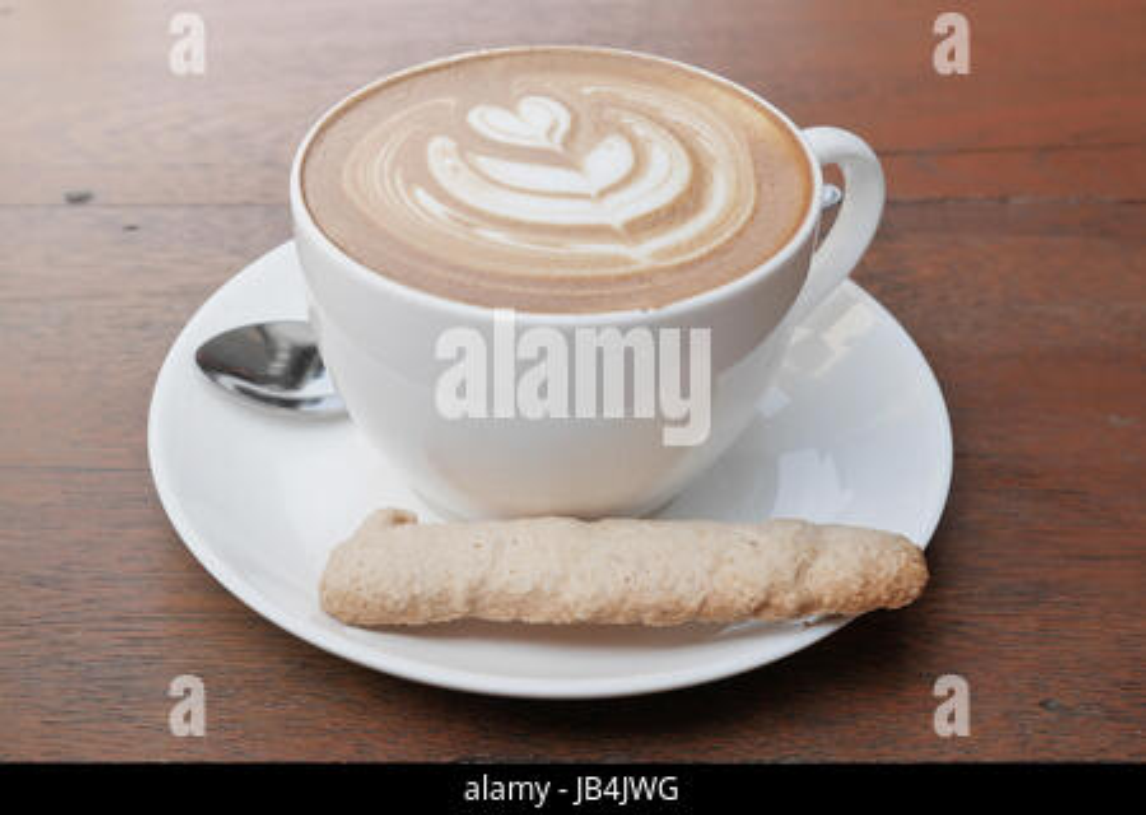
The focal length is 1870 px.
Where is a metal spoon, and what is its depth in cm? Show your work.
Pixel: (294, 362)
Edge pixels: (207, 378), (839, 199)
Span in the image = sqrt((839 - 207)**2 + (378 - 199)**2) = 657 px
Real span ~ 13.0 cm
Depth = focal length * real span / span in the image = 1870 * 13.0 / 657 = 37.0 cm
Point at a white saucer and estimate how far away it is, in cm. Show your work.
Pixel: (332, 480)
Edge pixels: (171, 518), (943, 487)
Span in the image = sqrt((943 - 171)**2 + (518 - 487)**2) = 773 px
Real span ~ 14.4 cm
Depth = focal length * real span / span in the image = 1870 * 14.4 / 773 = 34.8 cm
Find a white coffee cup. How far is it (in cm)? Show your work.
Pixel: (571, 449)
Edge pixels: (352, 413), (867, 245)
Span in the image = sqrt((867 - 352)**2 + (413 - 245)**2) = 542 px
Real span ~ 9.4 cm
Depth = focal length * real span / span in the image = 1870 * 9.4 / 542 = 32.4 cm
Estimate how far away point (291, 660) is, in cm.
31.7
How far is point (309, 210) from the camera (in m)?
0.328
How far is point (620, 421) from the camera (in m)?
0.316
